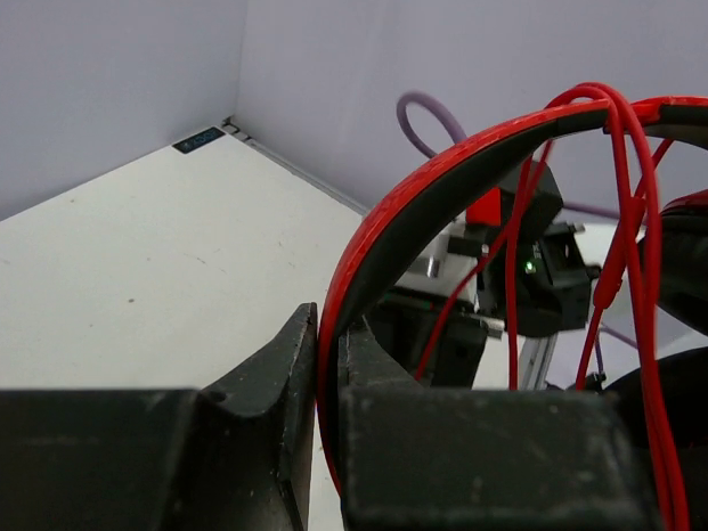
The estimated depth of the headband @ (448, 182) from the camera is 11 cm.
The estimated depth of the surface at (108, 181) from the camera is 70 cm.
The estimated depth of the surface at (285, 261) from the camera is 69 cm.
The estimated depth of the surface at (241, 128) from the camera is 94 cm.
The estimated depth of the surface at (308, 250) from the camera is 72 cm.
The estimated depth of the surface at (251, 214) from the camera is 74 cm.
